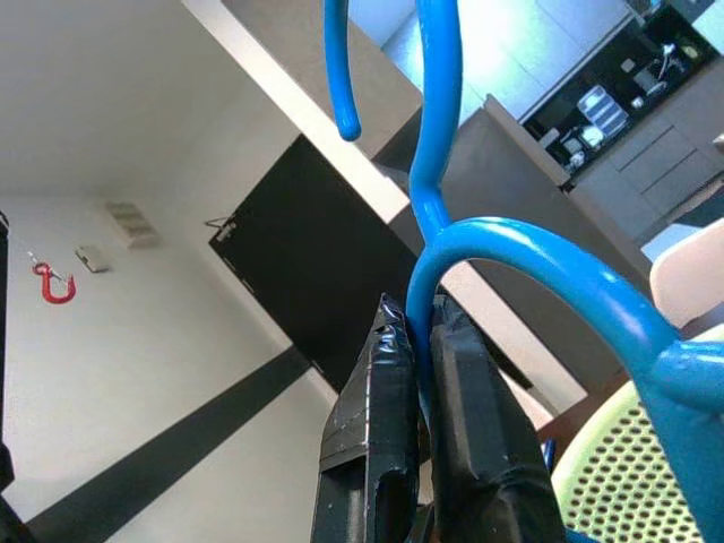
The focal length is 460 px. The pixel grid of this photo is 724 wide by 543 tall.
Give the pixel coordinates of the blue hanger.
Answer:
(436,204)

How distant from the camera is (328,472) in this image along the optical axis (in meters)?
0.069

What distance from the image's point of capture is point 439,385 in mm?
75

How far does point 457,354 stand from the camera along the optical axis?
0.078 m

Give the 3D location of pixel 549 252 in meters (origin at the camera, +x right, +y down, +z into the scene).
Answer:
(0.026, -0.002, 0.064)

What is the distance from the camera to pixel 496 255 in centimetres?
7.0

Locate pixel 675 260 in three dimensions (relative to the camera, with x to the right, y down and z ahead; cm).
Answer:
(54.0, -1.6, 79.7)

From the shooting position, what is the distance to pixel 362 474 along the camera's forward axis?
0.207ft

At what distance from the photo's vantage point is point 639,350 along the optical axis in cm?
6.0

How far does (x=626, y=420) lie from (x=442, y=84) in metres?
0.342

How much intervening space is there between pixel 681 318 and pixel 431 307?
87.9 cm

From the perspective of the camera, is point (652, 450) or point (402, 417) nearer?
point (402, 417)

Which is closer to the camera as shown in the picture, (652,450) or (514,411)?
(514,411)

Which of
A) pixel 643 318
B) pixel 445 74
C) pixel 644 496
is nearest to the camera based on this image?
pixel 643 318

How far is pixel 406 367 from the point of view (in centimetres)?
8.0

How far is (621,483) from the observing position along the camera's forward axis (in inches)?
12.82
